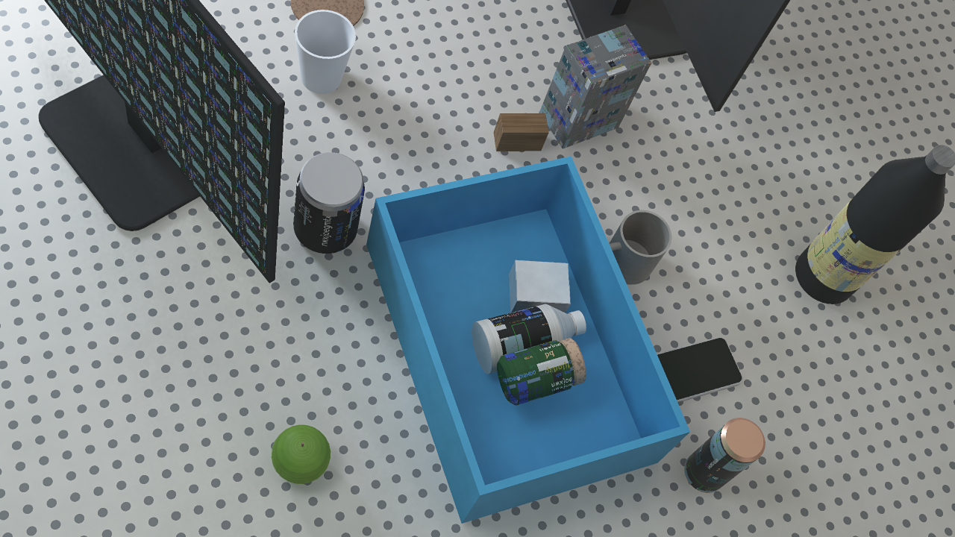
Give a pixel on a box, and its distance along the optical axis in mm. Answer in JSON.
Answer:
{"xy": [539, 285], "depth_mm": 1470}

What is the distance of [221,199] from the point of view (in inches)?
52.10

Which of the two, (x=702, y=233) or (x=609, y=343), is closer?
(x=609, y=343)

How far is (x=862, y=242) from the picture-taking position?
4.765 ft

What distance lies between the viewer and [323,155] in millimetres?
1408

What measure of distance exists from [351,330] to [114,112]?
0.427 metres

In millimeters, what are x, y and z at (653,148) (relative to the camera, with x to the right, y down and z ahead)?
(251, -171, 1654)

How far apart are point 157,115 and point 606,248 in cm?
55.4

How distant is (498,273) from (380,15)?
0.436 meters

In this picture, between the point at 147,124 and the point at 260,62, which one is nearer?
the point at 147,124

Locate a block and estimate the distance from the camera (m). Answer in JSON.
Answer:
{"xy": [521, 132], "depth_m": 1.567}

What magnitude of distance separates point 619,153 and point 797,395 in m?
0.412

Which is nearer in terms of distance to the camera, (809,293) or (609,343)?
(609,343)

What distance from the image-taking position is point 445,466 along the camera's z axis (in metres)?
1.374

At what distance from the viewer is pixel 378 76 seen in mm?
1625

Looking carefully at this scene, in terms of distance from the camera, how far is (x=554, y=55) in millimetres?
1697

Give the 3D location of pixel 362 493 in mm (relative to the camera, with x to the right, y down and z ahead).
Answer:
(-134, 262, 1356)

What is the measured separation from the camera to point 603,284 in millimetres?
1450

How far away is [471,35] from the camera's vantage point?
5.531ft
